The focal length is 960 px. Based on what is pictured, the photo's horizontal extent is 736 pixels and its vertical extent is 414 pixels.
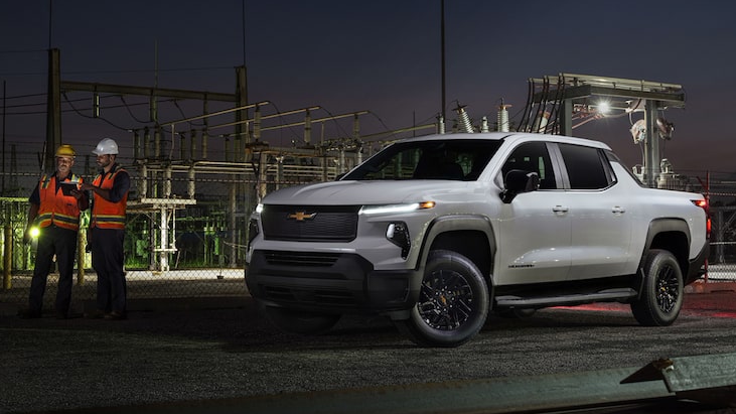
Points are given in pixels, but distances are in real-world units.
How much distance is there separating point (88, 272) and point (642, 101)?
1467 cm

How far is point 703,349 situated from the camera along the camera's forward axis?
27.4 ft

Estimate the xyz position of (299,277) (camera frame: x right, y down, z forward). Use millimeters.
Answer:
(-592, 608, 8282)

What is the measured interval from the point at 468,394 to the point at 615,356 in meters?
4.19

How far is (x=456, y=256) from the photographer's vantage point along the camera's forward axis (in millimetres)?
8386

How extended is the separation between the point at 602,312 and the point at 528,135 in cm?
406

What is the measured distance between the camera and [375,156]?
10.0 m

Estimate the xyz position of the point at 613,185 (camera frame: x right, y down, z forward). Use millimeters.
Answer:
(2570, -222, 10038)

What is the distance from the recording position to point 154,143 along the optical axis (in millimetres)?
27712

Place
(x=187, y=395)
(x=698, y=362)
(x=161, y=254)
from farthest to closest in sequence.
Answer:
(x=161, y=254), (x=187, y=395), (x=698, y=362)

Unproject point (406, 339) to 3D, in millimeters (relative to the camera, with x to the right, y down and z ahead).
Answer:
(365, 1268, 9189)

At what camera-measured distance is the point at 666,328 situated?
33.9 feet

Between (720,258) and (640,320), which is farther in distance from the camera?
(720,258)

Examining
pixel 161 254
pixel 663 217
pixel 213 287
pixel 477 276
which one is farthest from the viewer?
pixel 161 254

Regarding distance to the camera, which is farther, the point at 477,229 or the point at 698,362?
the point at 477,229

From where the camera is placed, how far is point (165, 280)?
70.3ft

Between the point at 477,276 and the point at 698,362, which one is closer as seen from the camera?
the point at 698,362

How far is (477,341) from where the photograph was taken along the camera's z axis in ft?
29.5

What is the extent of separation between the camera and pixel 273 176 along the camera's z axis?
1066 inches

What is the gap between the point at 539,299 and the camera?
29.8 ft

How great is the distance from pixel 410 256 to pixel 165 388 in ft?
8.22

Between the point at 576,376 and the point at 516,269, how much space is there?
4637mm

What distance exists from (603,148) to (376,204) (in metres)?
3.35
